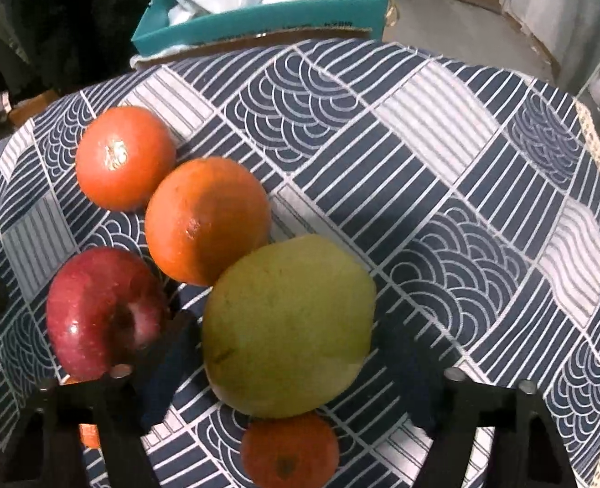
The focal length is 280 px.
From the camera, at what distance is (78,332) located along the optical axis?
3.27 inches

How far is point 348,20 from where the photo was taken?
0.28 metres

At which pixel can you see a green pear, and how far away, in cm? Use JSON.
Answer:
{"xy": [288, 327], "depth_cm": 8.6}

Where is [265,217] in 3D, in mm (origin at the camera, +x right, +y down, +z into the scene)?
(-15, -12, 125)

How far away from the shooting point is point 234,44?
11.64 inches

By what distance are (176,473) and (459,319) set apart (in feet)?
0.61

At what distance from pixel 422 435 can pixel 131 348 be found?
0.15m

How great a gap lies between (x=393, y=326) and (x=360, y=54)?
18.1 centimetres

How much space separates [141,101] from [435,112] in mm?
217

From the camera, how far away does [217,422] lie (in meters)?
0.12

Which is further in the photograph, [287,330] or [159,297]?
[159,297]

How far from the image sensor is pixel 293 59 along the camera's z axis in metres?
0.17

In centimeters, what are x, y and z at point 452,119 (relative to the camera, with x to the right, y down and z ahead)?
(10.7, -8.5, 16.0)

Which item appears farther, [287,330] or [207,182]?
[207,182]

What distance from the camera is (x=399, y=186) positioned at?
159mm

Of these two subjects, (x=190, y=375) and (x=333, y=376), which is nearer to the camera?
(x=333, y=376)

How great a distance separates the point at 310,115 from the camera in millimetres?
168

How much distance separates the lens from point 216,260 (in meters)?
0.11
